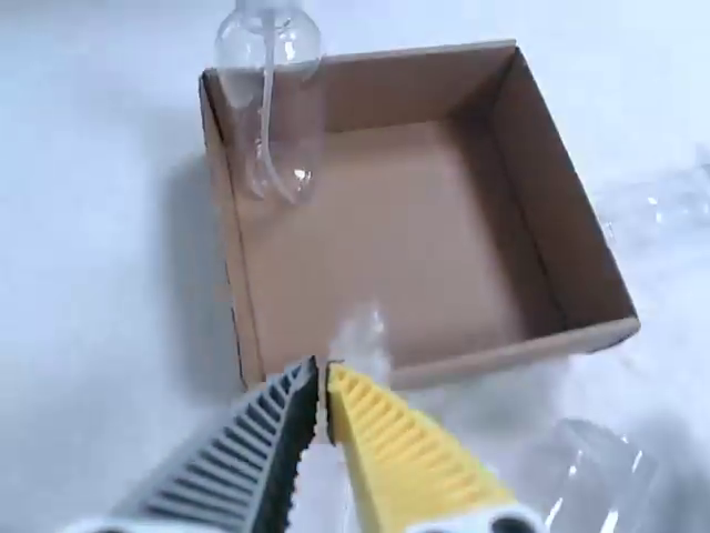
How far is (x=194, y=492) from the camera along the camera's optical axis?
8.2cm

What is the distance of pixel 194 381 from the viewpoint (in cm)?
23.1

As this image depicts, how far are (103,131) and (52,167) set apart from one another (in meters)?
0.033

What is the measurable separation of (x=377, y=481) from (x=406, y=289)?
0.170m

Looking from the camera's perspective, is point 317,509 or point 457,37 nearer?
point 317,509

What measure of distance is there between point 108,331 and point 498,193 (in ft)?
0.707

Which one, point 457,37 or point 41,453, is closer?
point 41,453

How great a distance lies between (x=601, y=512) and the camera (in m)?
0.228

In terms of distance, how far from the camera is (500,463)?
233mm

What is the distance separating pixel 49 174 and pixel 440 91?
8.50 inches

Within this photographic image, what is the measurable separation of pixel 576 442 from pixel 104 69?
1.069ft

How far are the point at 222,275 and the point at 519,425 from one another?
0.531 ft

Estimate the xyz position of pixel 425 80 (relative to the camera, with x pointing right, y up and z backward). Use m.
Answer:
(0.037, 0.101, -0.268)

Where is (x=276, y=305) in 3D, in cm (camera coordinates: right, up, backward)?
(-4.0, -1.8, -24.9)

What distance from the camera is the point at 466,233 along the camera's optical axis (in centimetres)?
27.0

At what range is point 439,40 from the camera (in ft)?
1.043

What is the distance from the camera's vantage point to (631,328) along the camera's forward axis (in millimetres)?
218

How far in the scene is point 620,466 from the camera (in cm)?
23.6

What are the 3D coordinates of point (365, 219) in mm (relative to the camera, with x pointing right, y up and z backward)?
(5, 27, -268)

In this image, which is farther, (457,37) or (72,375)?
(457,37)

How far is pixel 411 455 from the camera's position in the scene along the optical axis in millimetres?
97
